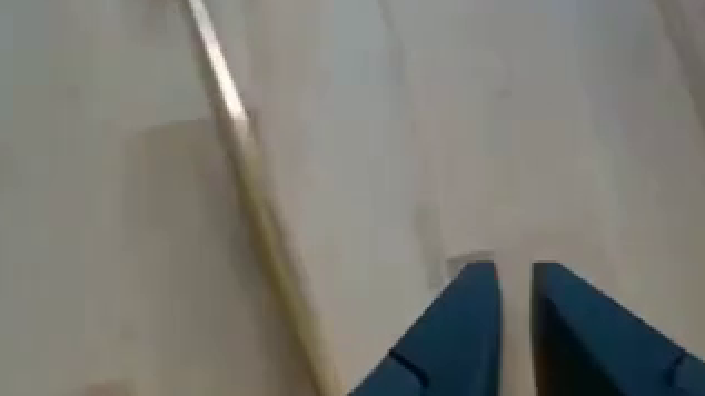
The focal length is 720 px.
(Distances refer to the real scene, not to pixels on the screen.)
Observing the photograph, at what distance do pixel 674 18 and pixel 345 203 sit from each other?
11.0cm

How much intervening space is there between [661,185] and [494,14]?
0.229 feet

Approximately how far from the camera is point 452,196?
198 millimetres

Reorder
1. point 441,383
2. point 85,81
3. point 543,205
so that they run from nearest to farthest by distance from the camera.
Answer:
point 441,383, point 543,205, point 85,81

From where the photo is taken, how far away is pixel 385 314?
193mm

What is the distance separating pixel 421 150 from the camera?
7.96 inches

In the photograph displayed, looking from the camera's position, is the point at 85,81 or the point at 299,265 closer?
the point at 299,265

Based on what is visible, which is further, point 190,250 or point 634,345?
point 190,250

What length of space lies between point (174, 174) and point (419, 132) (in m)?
0.07

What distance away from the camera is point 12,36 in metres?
0.23

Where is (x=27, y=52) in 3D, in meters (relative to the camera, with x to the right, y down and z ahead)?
(-0.096, -0.044, 0.229)

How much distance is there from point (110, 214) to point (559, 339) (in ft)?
0.51

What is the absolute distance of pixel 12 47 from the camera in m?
0.23

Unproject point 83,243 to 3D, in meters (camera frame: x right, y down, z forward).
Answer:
(-0.072, 0.012, 0.210)

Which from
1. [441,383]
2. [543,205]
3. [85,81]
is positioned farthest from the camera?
[85,81]

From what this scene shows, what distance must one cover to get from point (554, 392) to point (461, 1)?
0.15 metres

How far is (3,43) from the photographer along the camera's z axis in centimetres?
23.1

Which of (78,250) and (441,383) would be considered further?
(78,250)

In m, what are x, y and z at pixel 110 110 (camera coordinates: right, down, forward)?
(-0.069, -0.026, 0.220)

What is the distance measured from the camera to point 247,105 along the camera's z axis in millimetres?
213

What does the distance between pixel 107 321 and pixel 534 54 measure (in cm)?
13.9

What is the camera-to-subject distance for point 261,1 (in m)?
0.22

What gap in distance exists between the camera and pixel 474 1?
0.21 metres
